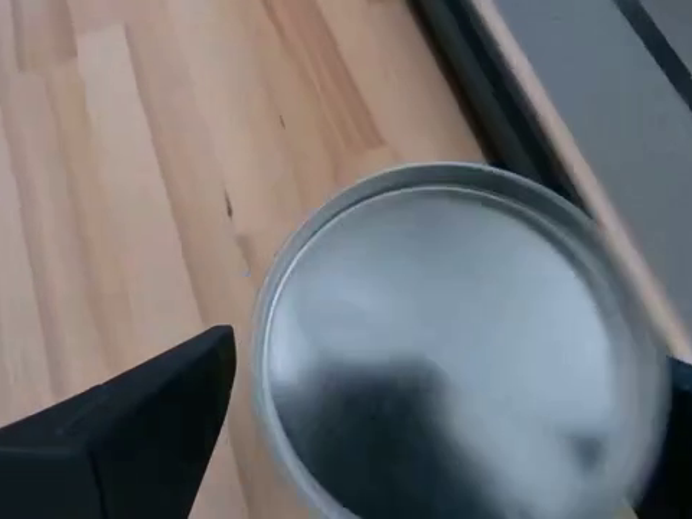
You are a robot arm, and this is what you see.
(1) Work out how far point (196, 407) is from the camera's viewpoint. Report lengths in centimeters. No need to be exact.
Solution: It's about 9 centimeters away.
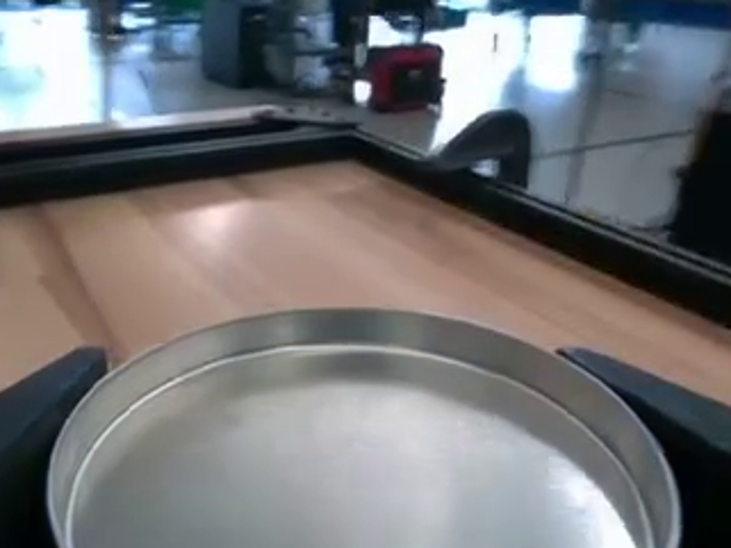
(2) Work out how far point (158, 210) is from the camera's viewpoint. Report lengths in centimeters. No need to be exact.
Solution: It's about 43 centimeters away.
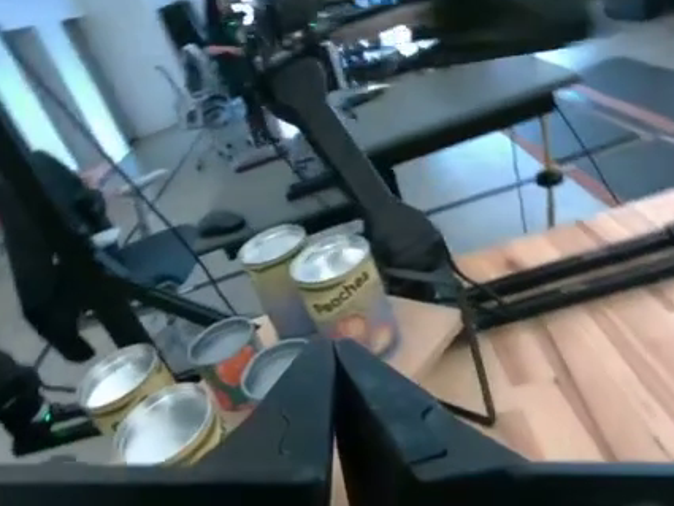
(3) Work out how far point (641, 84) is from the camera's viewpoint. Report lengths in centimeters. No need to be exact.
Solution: It's about 347 centimeters away.
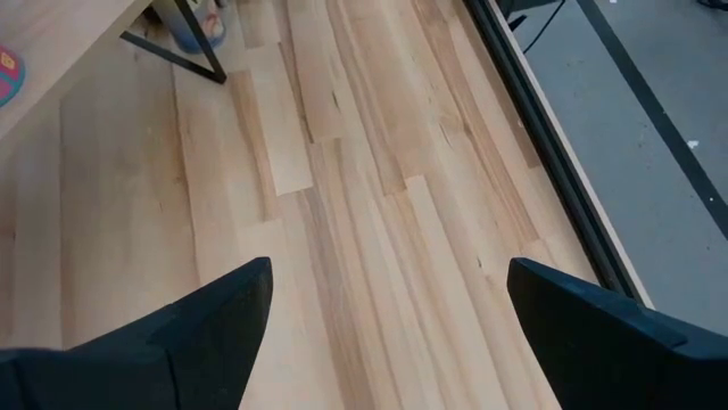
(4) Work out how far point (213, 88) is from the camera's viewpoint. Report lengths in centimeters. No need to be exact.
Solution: It's about 45 centimeters away.
